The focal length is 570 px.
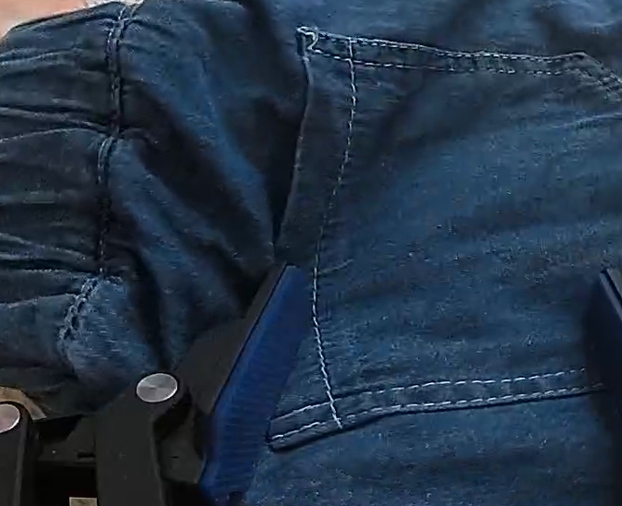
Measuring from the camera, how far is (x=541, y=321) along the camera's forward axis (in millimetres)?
111

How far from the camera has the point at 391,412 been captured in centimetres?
10.4

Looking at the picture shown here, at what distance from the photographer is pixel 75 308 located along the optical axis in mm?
109

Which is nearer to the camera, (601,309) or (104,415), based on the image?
(104,415)

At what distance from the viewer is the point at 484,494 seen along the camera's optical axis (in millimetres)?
93

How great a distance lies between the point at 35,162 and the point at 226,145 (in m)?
0.046

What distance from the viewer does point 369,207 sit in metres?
0.126

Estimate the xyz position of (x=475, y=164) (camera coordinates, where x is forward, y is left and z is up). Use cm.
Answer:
(12.9, -3.9, 2.1)

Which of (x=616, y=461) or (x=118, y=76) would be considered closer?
(x=616, y=461)

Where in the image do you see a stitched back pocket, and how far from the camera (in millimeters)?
[498,196], 125 millimeters

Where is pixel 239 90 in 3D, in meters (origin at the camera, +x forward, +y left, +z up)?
(0.128, 0.017, 0.037)

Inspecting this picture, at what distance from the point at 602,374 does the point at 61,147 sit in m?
0.124

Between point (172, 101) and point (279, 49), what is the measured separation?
1.14 inches

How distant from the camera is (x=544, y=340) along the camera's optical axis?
0.356ft

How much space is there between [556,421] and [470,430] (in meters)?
0.017

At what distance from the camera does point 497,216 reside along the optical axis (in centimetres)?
12.3

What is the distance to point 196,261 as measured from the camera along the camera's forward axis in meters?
0.117
